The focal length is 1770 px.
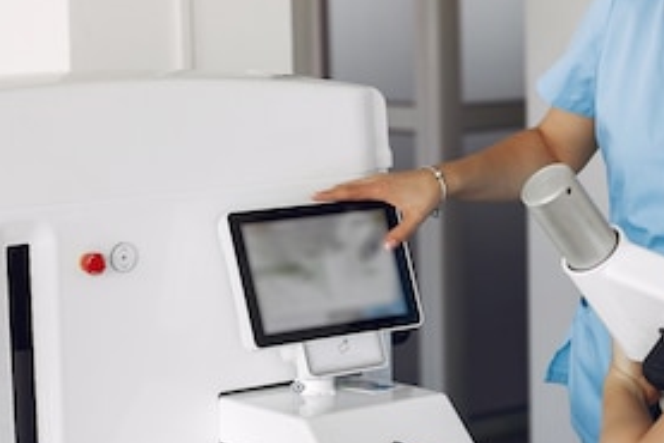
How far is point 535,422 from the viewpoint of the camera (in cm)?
417

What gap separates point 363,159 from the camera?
1642mm

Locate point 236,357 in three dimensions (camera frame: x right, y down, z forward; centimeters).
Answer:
(-8, 12, 154)

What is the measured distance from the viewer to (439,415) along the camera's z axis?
1524 millimetres

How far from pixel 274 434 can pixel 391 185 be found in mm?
272

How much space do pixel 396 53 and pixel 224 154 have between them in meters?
3.52

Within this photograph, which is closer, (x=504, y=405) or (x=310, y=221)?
(x=310, y=221)

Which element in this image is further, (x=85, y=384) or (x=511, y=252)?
(x=511, y=252)

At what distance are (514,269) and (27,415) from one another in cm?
384

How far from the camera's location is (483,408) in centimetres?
508

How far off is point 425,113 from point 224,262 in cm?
326

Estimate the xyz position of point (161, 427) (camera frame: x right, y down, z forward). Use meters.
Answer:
(-0.14, 0.17, 1.50)

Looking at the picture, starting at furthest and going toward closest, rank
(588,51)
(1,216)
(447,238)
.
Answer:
(447,238)
(588,51)
(1,216)

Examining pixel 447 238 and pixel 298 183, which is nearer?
pixel 298 183

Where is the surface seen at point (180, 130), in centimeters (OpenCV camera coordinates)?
(-13, -8, 150)

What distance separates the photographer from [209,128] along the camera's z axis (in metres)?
1.53

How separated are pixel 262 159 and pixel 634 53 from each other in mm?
664

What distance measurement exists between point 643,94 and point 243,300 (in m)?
0.71

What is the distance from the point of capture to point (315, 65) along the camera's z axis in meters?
5.07

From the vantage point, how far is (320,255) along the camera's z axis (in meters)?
1.55

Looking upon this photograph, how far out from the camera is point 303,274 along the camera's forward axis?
1.54 m

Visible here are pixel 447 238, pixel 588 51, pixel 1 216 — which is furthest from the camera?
pixel 447 238

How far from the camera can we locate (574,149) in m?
2.17
